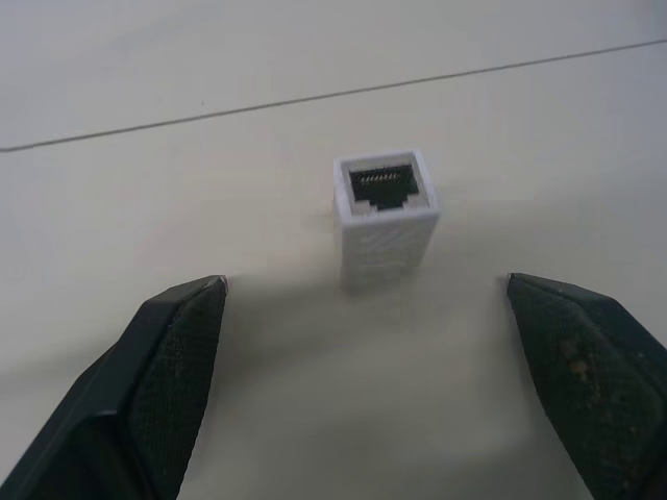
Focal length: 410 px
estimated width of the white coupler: 0.02 metres
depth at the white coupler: 0.08 metres
